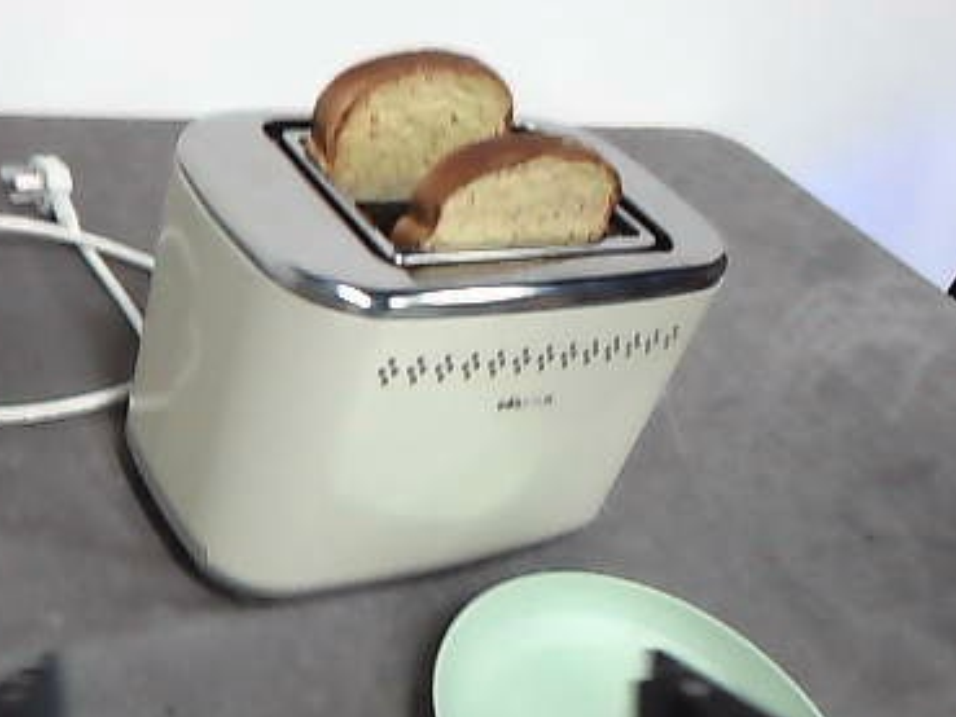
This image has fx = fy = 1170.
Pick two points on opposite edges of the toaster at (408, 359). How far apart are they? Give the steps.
True span ≈ 24.8 cm
Edge pixels: (140, 350), (671, 369)
Span in pixels = √((671 − 140)² + (369 − 350)²) = 531 px
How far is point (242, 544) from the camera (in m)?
0.517
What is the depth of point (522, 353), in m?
0.481
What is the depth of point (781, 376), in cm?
85.5
